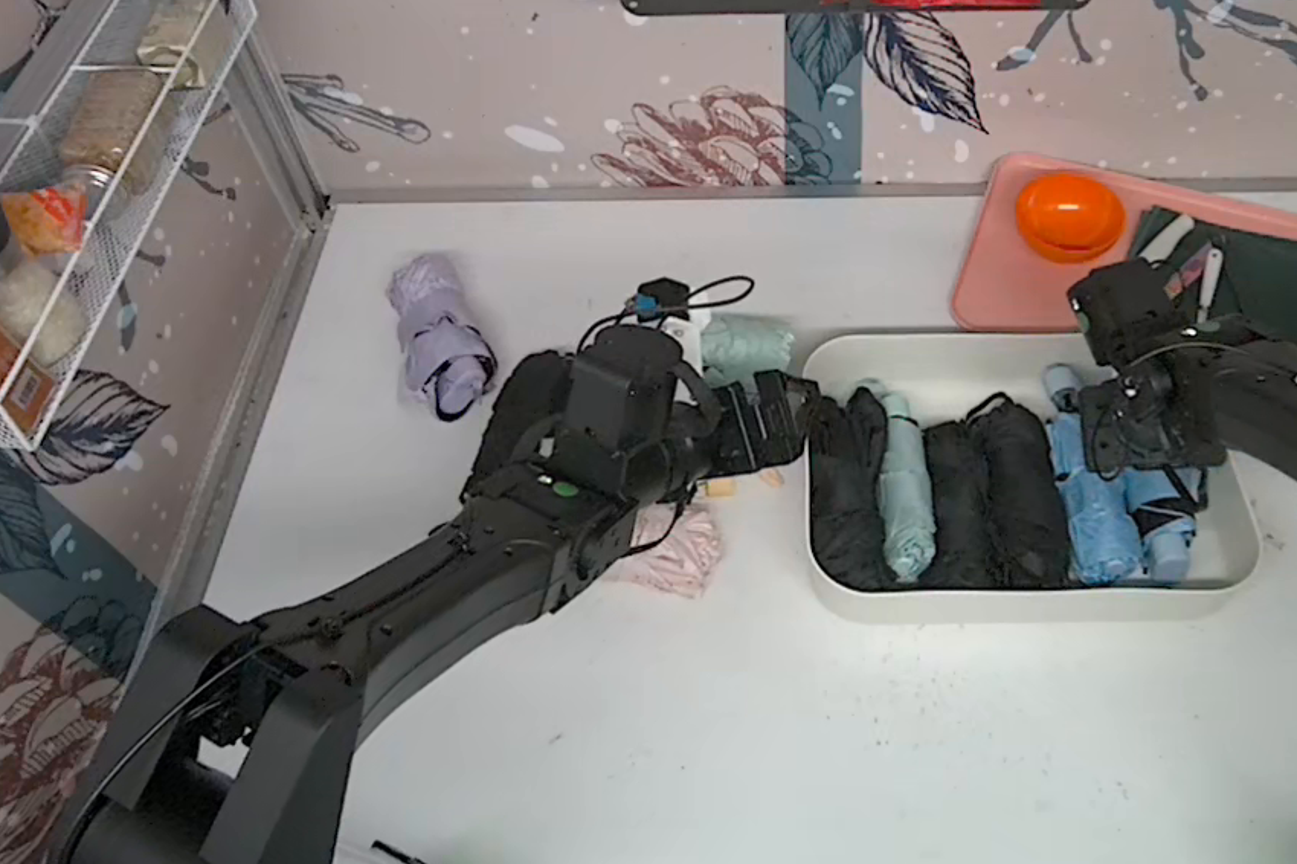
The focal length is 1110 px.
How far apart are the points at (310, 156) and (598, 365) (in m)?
0.728
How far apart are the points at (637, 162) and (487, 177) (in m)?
0.172
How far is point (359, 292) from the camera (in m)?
1.157
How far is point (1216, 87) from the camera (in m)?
1.208
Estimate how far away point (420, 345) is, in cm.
106.1
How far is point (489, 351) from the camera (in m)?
1.046
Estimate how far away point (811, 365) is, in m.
0.991
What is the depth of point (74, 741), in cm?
87.6
